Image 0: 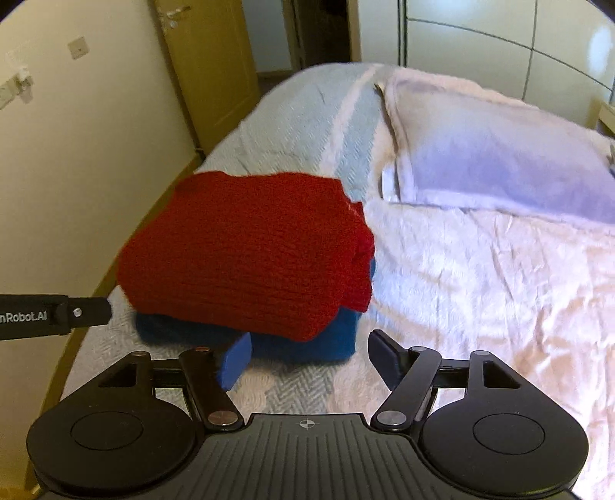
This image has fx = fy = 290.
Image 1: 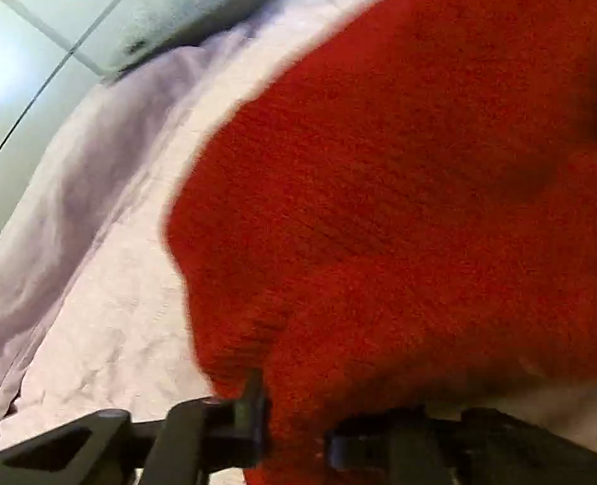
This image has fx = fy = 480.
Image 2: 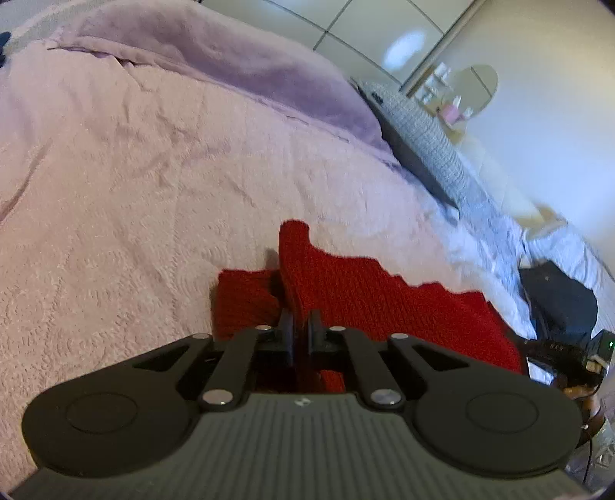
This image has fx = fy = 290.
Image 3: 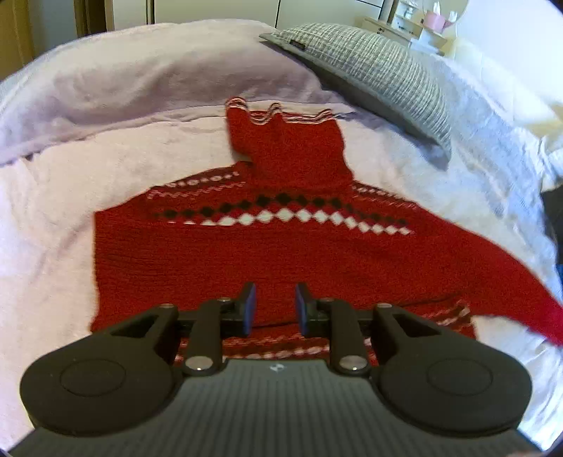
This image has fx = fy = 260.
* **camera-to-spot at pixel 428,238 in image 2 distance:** 527 millimetres.
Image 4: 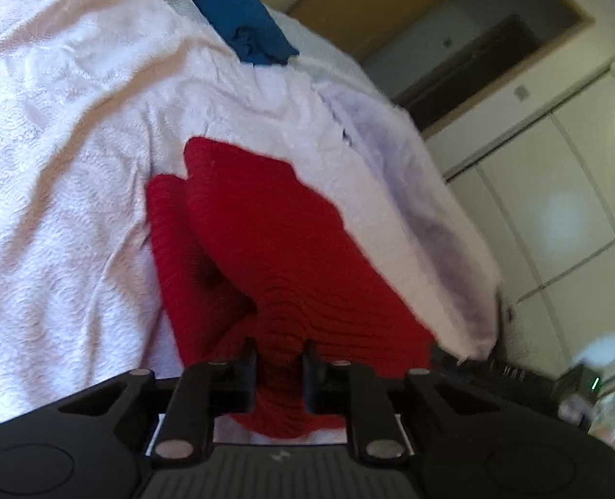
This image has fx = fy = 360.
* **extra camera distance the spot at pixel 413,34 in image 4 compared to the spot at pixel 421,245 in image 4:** 2072 millimetres.
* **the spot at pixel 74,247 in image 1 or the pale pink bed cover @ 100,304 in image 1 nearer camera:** The pale pink bed cover @ 100,304 in image 1.
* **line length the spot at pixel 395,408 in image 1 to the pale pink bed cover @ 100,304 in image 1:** 371 millimetres.
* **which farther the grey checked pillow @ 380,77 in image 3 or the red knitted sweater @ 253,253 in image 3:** The grey checked pillow.
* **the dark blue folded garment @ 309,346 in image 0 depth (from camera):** 288 millimetres.
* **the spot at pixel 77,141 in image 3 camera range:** 320 millimetres.
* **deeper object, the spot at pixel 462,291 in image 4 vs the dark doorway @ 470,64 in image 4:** The dark doorway @ 470,64 in image 4.
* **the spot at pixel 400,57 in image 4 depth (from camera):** 2912 millimetres.
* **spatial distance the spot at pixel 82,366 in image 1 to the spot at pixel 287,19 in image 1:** 458 millimetres.
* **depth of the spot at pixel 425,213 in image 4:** 699 millimetres.
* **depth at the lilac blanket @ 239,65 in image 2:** 411 millimetres.
